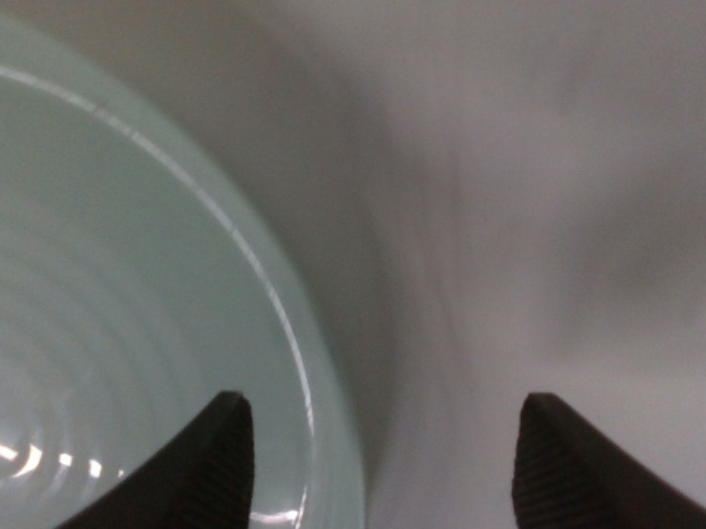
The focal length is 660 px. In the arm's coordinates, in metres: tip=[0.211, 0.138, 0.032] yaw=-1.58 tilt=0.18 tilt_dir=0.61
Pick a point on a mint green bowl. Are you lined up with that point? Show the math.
Mint green bowl: pixel (91, 294)
Spot straight below the gripper: (388, 387)
Error right in the picture ≈ -0.066 m
Error up in the picture ≈ 0.019 m
Picture right, in the arm's axes = (cos(yaw), sin(yaw)) = (cos(-1.58), sin(-1.58)) = (-0.009, -1.000)
Picture up, in the arm's axes = (-sin(yaw), cos(yaw)) = (1.000, -0.009)
Move = error right × picture right + error up × picture up = -0.066 × (-0.009, -1.000) + 0.019 × (1.000, -0.009) = (0.020, 0.066) m
Target = tip + move = (0.211, 0.138) + (0.020, 0.066) = (0.231, 0.204) m
Distance to move = √(0.020² + 0.066²) = 0.069 m
Lined up (within 0.02 m)? 0.069 ≥ 0.02, so no
